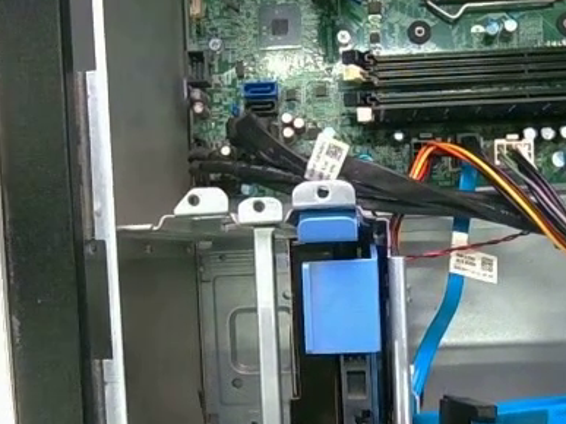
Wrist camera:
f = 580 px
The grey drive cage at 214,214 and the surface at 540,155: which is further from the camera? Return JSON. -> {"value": "surface at 540,155"}
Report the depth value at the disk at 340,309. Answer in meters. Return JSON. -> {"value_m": 0.159}
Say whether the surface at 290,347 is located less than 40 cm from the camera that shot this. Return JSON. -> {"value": true}
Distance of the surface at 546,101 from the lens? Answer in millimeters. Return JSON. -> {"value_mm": 267}
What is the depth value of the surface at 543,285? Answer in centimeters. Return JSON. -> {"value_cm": 30.2}
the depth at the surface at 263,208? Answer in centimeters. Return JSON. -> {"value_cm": 16.4}
